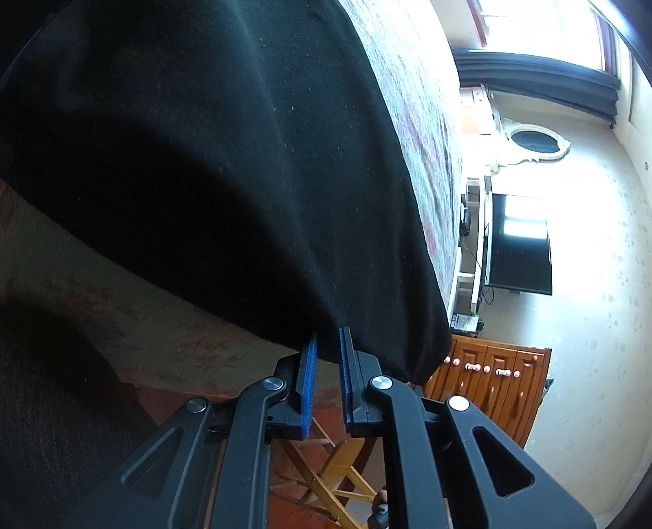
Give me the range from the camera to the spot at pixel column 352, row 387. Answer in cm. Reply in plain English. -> The depth is 8 cm.
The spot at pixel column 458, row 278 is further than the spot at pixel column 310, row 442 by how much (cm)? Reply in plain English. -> Roughly 69 cm farther from the camera.
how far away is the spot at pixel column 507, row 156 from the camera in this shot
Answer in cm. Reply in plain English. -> Approximately 184 cm.
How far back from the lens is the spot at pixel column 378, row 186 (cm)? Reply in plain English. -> 16 cm from the camera.
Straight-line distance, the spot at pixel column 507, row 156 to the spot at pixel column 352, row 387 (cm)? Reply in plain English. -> Straight line: 281 cm.
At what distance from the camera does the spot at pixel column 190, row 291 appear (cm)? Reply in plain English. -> About 7 cm.
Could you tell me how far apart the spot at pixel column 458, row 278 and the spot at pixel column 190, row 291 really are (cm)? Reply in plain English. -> That's roughly 165 cm.
